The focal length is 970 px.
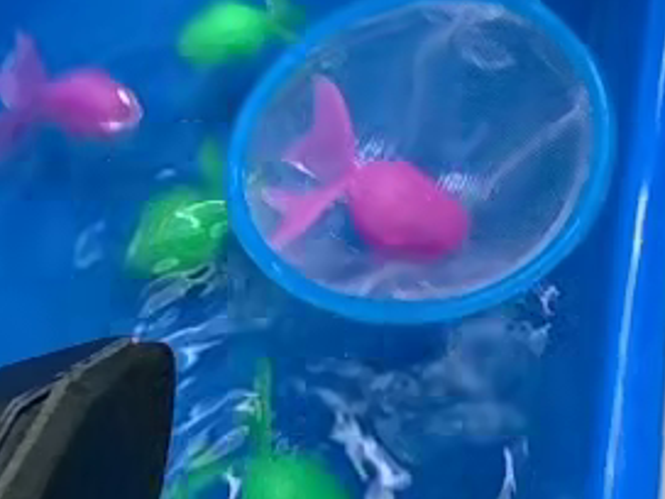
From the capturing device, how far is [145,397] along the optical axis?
0.089 meters

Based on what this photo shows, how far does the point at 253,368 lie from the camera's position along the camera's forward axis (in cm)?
19.4

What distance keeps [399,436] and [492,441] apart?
0.018 m

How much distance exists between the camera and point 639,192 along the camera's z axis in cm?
15.3

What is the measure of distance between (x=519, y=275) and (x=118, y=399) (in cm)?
9.8

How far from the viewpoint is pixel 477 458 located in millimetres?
180

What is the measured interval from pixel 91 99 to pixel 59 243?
1.33 inches

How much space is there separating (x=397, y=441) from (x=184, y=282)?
0.056 meters

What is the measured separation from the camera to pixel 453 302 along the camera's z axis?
0.164m

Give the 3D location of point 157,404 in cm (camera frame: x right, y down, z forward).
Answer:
(-1.6, 1.5, 9.4)

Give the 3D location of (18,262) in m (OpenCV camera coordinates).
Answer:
(-0.065, 0.004, 0.210)

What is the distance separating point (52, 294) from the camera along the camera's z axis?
20.6cm

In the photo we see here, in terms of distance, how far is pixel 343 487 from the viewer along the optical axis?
0.173 meters

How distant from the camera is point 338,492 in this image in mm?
173

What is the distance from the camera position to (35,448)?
0.224 ft

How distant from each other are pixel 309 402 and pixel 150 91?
0.285ft

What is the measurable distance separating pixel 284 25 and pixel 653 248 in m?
0.122

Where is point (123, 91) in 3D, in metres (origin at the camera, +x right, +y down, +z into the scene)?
(-0.046, -0.035, 0.228)
